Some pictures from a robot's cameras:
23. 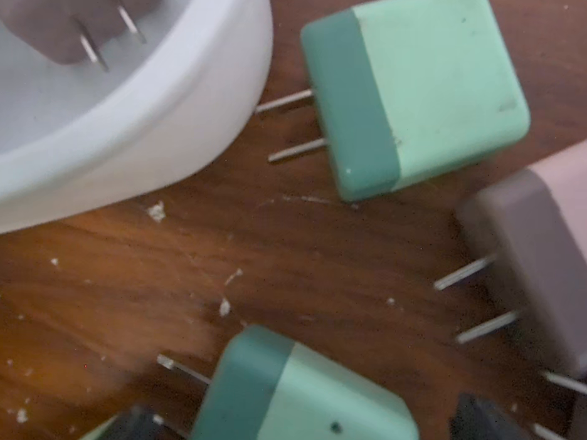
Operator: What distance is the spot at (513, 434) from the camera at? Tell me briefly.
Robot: 0.080 meters from the camera.
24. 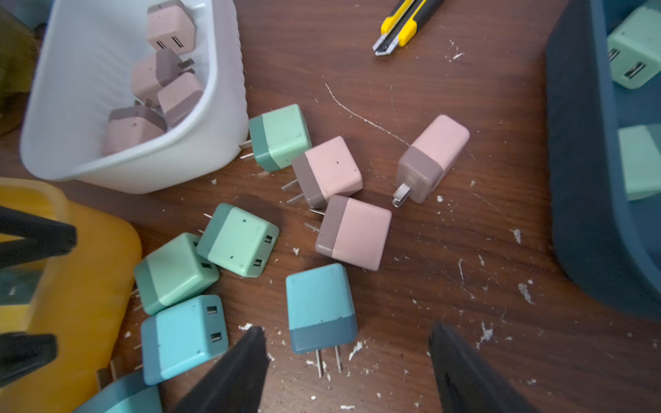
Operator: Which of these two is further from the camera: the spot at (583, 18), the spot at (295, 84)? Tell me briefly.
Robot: The spot at (295, 84) is further away.
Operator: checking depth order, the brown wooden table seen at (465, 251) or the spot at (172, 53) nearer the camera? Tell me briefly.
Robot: That's the brown wooden table seen at (465, 251).
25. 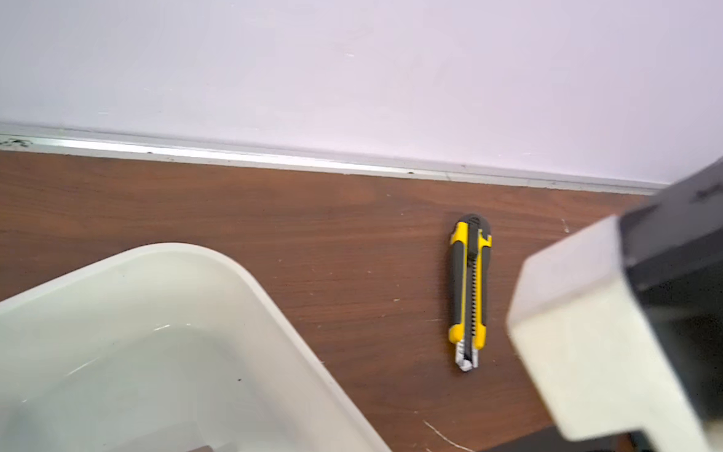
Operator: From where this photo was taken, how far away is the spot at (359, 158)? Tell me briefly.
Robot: Maybe 0.457 meters.
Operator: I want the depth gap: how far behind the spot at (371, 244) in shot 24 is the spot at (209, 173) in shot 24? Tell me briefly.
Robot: It's 0.075 meters deeper.
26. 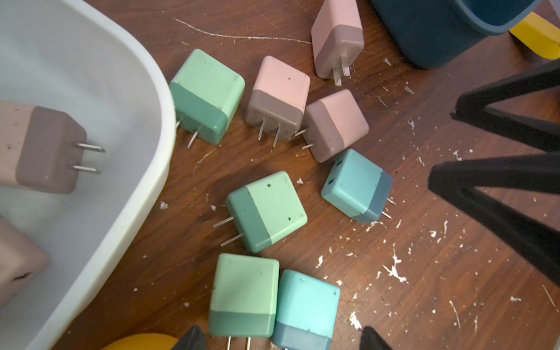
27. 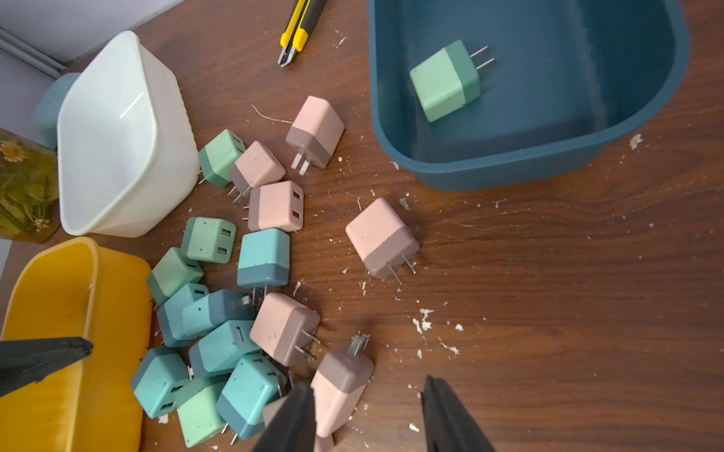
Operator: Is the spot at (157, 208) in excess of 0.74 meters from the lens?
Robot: No.
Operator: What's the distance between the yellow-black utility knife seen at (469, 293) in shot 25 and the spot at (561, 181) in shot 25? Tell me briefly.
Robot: Roughly 0.297 meters.
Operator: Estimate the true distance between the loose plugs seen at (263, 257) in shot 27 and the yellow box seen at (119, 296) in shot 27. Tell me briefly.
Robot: Looks like 0.175 meters.
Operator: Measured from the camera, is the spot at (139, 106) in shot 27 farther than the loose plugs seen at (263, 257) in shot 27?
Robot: Yes.
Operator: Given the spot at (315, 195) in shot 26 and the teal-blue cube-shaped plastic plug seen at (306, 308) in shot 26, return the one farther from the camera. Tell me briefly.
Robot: It would be the spot at (315, 195) in shot 26.
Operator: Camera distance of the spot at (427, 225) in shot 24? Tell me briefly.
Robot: The camera is 0.188 meters from the spot at (427, 225) in shot 24.
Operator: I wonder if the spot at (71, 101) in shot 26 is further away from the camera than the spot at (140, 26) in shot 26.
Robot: No.
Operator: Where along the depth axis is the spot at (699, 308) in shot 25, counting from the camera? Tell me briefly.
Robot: Roughly 0.056 meters.
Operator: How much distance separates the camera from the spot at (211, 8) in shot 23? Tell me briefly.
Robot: Around 0.069 meters.
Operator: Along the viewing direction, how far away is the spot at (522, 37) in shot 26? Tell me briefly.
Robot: The spot at (522, 37) in shot 26 sits about 0.345 meters away.
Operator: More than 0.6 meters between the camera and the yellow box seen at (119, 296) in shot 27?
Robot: No.
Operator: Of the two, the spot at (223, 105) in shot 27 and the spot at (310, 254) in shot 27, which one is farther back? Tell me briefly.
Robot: The spot at (223, 105) in shot 27, it's more distant.
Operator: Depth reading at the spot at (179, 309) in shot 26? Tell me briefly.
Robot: I'd say 0.144 meters.
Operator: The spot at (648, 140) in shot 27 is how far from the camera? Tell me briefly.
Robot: Roughly 0.202 meters.
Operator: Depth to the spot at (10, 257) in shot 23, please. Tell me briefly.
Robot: Estimated at 0.139 meters.
